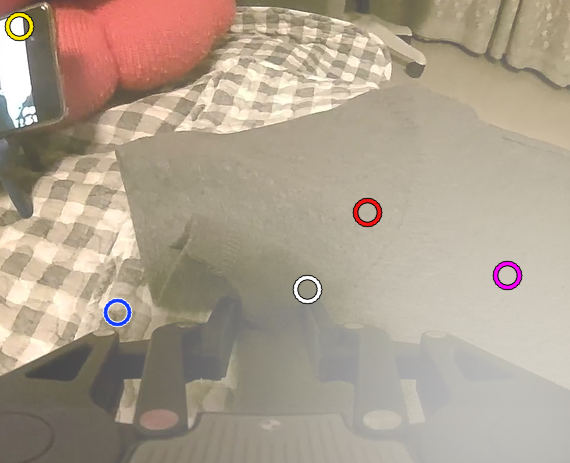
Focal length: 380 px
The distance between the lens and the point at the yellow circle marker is 16 centimetres.
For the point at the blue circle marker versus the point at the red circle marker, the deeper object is the point at the red circle marker.
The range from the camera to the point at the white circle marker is 16 centimetres.
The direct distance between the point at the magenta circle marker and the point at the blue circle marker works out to 20 centimetres.
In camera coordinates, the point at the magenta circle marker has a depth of 19 centimetres.
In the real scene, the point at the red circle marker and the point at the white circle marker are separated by 6 centimetres, point to point.
